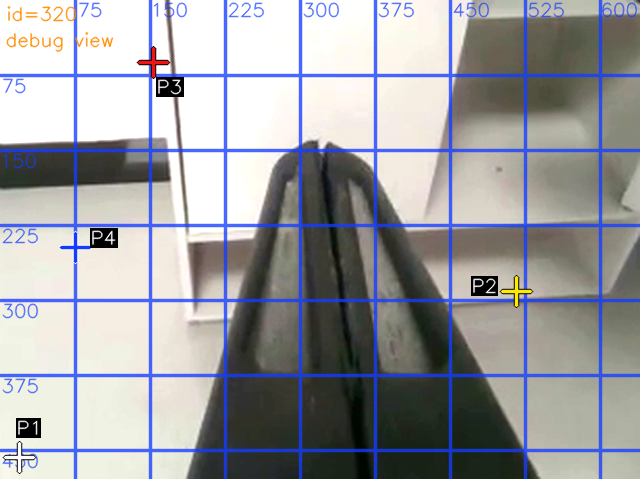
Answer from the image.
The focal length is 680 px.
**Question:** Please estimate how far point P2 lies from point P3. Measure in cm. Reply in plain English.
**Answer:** Roughly 45.1 cm in a straight line.

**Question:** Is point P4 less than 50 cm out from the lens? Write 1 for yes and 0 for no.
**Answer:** 0

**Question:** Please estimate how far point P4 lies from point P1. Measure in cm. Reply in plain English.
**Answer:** It comes to 23.2 cm.

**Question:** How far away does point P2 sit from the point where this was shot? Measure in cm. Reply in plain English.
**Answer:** Around 73.1 cm.

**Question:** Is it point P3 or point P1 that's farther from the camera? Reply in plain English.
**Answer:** That's point P3.

